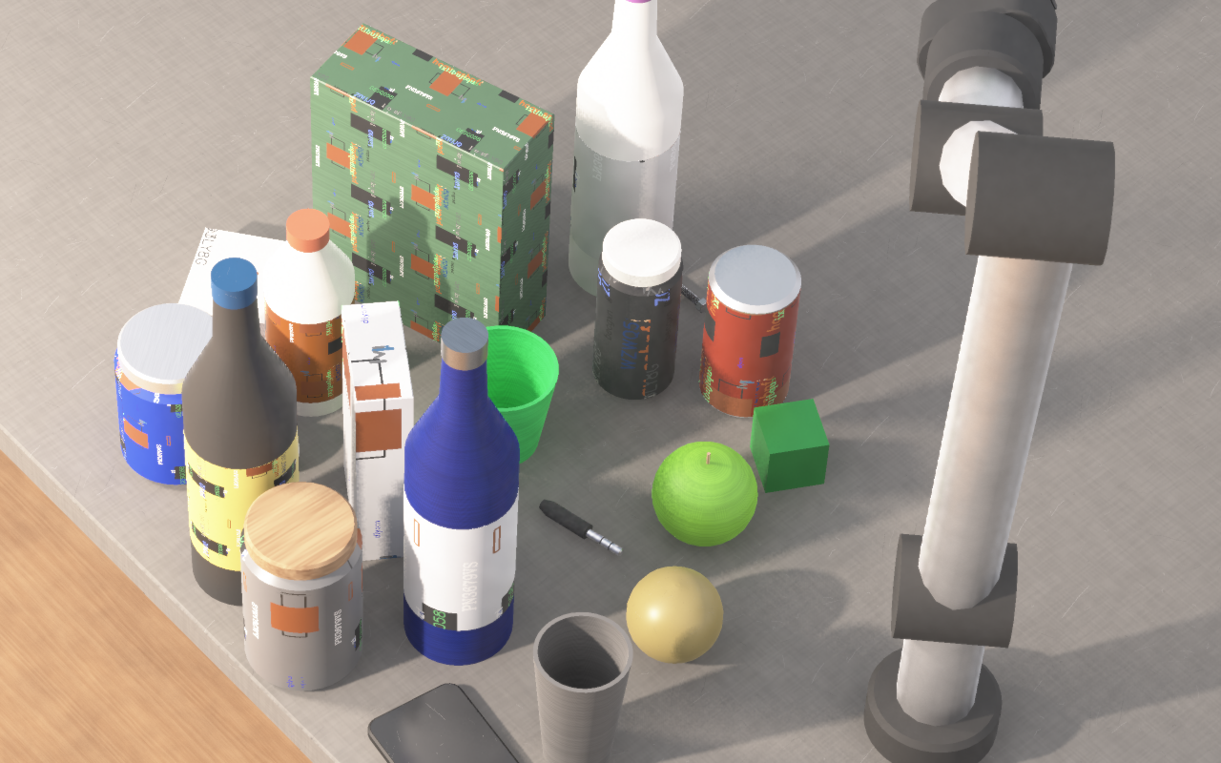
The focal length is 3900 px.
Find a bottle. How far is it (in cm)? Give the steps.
Location: (234, 428)
Opposite edges: (184, 433), (297, 429)
Size in pixels = √((297 − 184)² + (433 − 429)²) = 113 px
Real size ≈ 7.4 cm
Depth = focal length × real size ÷ size in pixels = 3900 × 7.4 ÷ 113 = 255.4 cm
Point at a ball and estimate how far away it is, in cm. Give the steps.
Location: (674, 614)
Opposite edges: (674, 567), (674, 663)
Size in pixels = 663 − 567 = 96 px
Real size ≈ 6.5 cm
Depth = focal length × real size ÷ size in pixels = 3900 × 6.5 ÷ 96 = 264.1 cm
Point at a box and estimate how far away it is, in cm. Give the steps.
Location: (432, 185)
Opposite edges: (312, 178), (550, 189)
Size in pixels = √((550 − 312)² + (189 − 178)²) = 238 px
Real size ≈ 17.8 cm
Depth = focal length × real size ÷ size in pixels = 3900 × 17.8 ÷ 238 = 291.7 cm
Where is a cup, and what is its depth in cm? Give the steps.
Location: (580, 686)
Opposite edges: (536, 687), (625, 687)
Size in pixels = 625 − 536 = 89 px
Real size ≈ 5.8 cm
Depth = focal length × real size ÷ size in pixels = 3900 × 5.8 ÷ 89 = 254.2 cm
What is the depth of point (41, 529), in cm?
366.4
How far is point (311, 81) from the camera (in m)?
2.75
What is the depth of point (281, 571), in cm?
256.2
